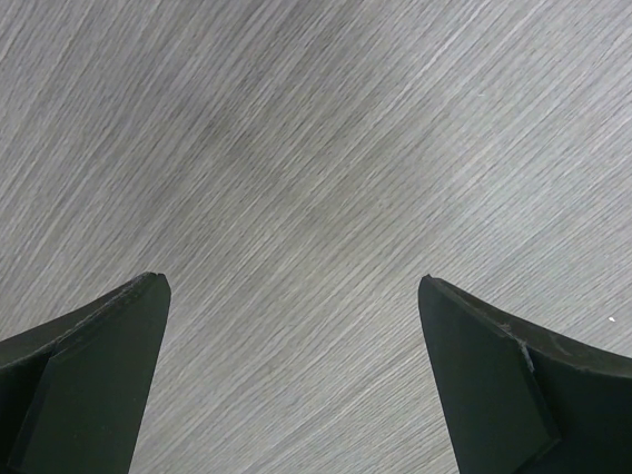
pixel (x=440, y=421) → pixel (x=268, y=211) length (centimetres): 16.0
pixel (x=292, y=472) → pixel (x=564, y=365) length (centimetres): 25.9
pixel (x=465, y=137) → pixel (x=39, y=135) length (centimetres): 21.4
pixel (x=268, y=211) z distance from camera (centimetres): 22.4
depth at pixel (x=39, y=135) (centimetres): 22.1
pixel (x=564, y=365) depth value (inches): 2.9
